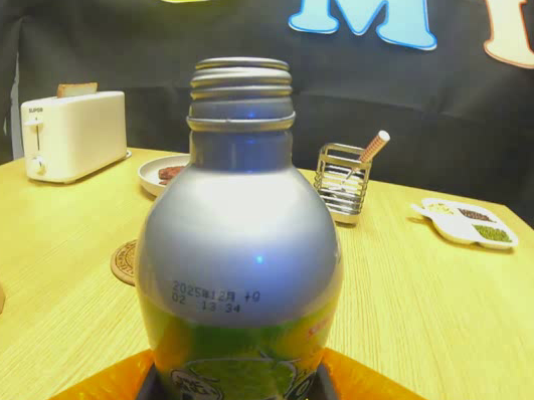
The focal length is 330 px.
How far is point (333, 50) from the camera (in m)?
0.60
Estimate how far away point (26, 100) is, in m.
0.92
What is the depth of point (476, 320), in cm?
23.3
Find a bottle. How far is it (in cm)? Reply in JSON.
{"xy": [238, 268], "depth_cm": 7.8}
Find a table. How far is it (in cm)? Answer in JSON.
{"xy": [470, 319], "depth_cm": 23.5}
